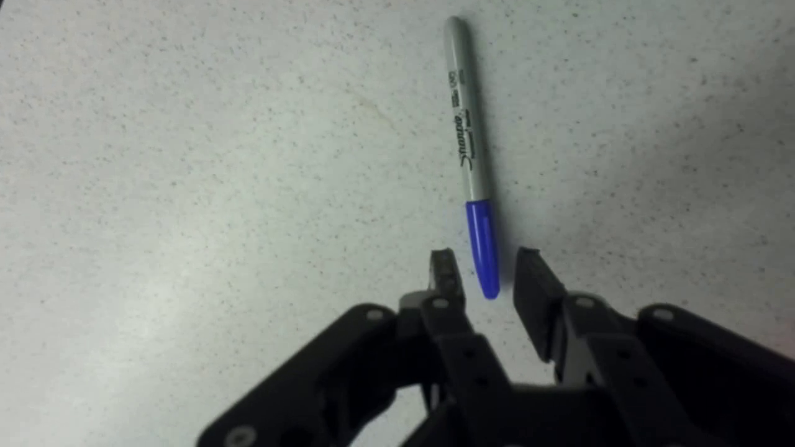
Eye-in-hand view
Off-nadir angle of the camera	18 deg
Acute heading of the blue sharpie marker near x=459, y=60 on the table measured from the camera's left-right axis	80 deg
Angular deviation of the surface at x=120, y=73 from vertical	90 deg
